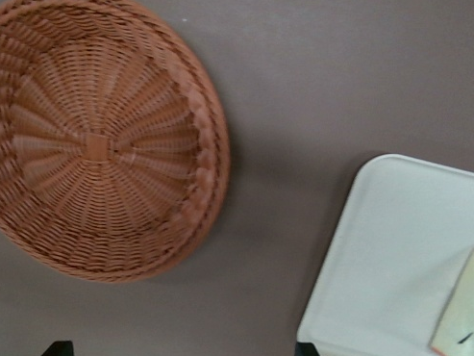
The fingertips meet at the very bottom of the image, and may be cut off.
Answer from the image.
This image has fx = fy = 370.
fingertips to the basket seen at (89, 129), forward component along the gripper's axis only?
Moving straight along its axis, the tool tip reaches the level of the basket seen at (89, 129) after 0.268 m.
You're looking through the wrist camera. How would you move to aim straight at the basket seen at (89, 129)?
The gripper is lined up with the basket seen at (89, 129) once it moves 0.124 m to the left and 0.116 m up.
